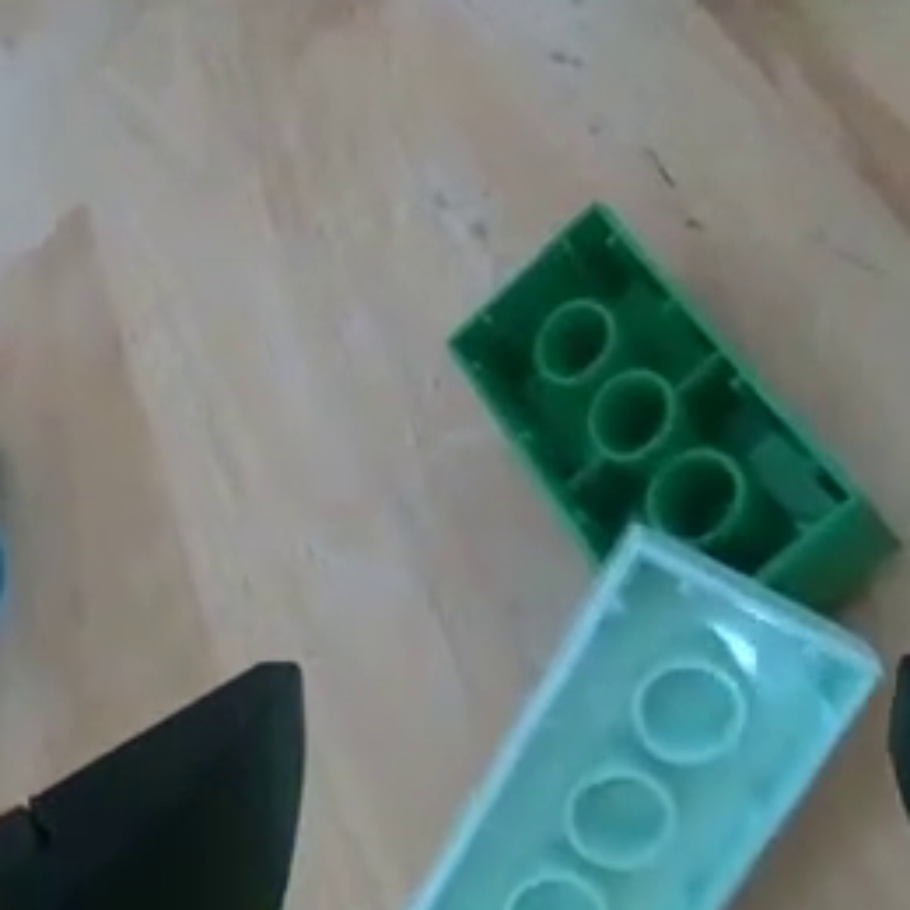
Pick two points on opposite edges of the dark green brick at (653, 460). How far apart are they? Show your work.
Real size ≈ 3.0 cm
Endpoints: (574, 532), (746, 377)
Size in pixels = √((746 - 574)² + (532 - 377)²) = 232 px
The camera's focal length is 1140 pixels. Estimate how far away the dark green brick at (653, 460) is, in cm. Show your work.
Distance from the camera = focal length · real size / size in pixels = 1140 · 3.0 / 232 = 14.7 cm
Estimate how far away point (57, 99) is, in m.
0.317
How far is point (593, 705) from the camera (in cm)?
13.2
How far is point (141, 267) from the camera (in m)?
0.267
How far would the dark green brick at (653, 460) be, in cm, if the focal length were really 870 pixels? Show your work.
Distance from the camera = focal length · real size / size in pixels = 870 · 3.0 / 232 = 11.2 cm
